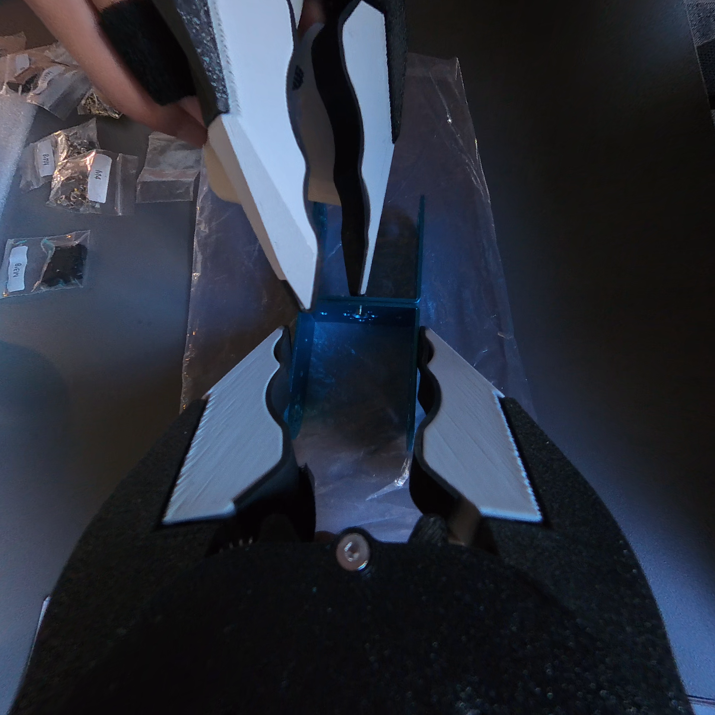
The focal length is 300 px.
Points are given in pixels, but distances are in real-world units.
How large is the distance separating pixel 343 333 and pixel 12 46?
0.37m

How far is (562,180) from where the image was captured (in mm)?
172

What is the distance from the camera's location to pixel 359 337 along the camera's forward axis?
159 millimetres

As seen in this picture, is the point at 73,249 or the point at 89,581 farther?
the point at 73,249

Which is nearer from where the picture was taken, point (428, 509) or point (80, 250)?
point (428, 509)

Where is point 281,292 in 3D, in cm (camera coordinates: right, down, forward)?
(-4.3, -3.7, 17.1)

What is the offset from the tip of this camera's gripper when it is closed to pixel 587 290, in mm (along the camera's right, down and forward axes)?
(119, -20, 3)

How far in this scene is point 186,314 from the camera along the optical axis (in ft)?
0.57

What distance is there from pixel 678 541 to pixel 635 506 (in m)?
0.02

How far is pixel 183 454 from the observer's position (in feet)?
0.24

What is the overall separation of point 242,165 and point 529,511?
0.12 metres

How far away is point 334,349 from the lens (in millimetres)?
159

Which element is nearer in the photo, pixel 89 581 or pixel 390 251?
pixel 89 581

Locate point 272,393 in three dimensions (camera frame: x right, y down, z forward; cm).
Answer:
(-2.7, 1.1, 9.4)

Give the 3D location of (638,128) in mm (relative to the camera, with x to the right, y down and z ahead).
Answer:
(164, -134, 176)

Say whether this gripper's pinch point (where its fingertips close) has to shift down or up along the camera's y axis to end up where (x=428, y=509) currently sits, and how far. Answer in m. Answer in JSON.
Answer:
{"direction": "down", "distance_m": 0.052}

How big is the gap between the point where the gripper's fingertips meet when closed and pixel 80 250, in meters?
0.18

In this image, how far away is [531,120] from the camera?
183 millimetres

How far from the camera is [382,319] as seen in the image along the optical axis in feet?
0.50

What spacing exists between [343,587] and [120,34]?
0.14 m

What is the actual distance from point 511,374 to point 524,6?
25.9cm

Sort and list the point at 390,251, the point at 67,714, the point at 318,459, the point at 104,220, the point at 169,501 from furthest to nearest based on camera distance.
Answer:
the point at 104,220 > the point at 390,251 > the point at 318,459 > the point at 169,501 > the point at 67,714

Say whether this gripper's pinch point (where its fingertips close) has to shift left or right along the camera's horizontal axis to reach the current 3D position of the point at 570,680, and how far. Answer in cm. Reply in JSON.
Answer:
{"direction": "right", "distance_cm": 2.8}

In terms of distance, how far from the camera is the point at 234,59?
0.262 ft

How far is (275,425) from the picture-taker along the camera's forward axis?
8.1 cm

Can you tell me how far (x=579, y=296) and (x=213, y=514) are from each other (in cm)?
18.3

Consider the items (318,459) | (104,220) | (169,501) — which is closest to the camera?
(169,501)
